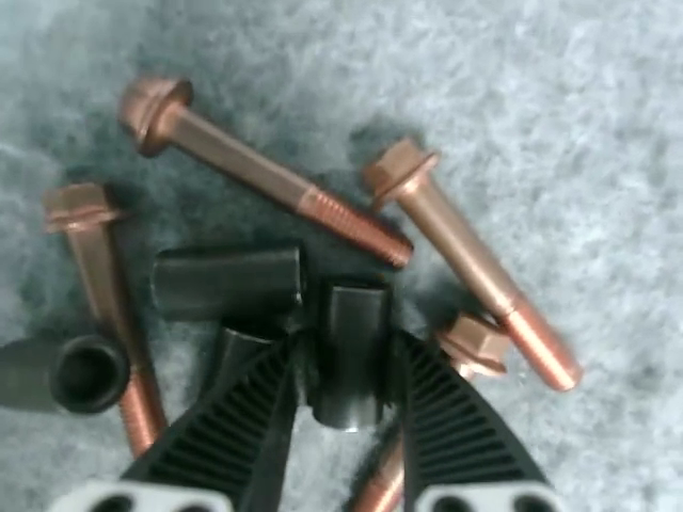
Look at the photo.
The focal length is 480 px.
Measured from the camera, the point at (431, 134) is 11.4 centimeters away.
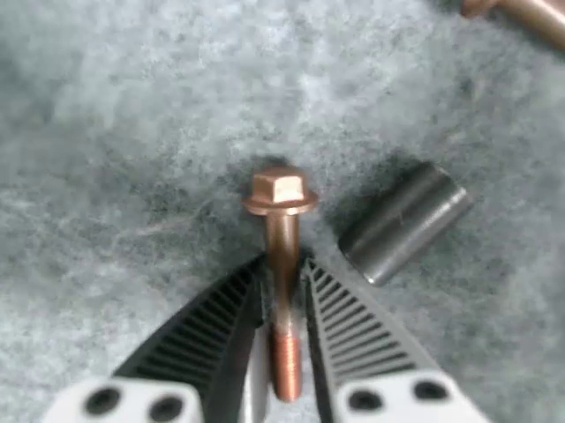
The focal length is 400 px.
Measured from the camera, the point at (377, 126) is 11.3 centimeters away.
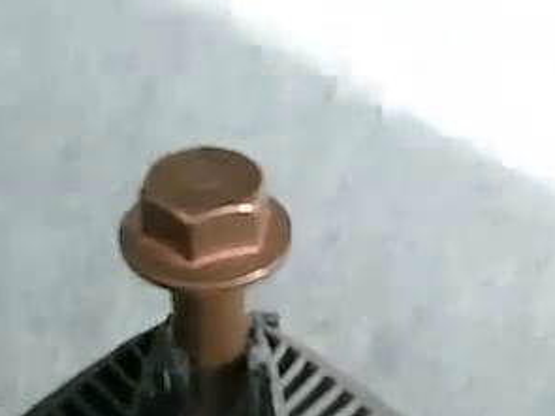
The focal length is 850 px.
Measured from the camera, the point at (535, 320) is 39.5 centimeters away.
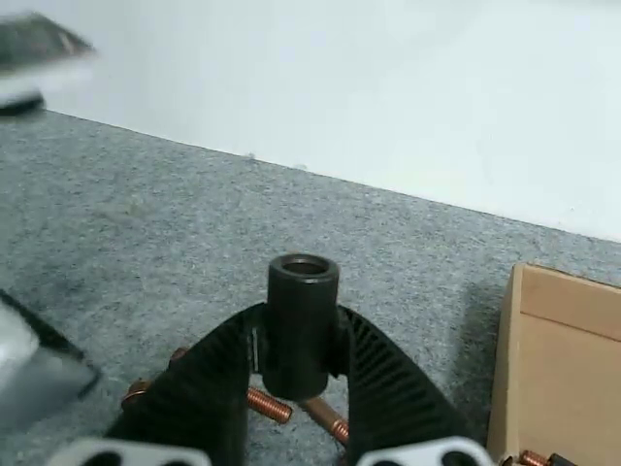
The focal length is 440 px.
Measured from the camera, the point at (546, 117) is 38.5 centimeters away.
